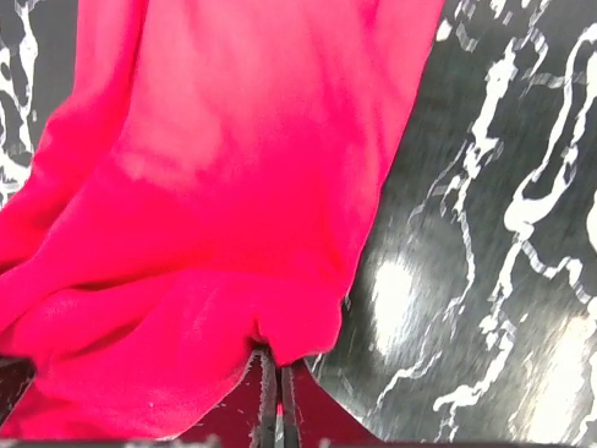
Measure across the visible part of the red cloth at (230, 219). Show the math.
True span ≈ 16.9 cm
Opposite edges: (35, 155), (356, 260)
Apparent span = √((356 − 35)² + (260 − 155)²) = 338 px
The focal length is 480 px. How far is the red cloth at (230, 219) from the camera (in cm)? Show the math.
Depth = focal length × true span / apparent span = 480 × 16.9 / 338 = 24.0 cm
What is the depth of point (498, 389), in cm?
25.2
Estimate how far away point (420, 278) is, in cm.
25.2
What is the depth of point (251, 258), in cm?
24.1
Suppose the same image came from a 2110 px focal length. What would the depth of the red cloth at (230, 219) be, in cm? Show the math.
Depth = focal length × true span / apparent span = 2110 × 16.9 / 338 = 105.5 cm
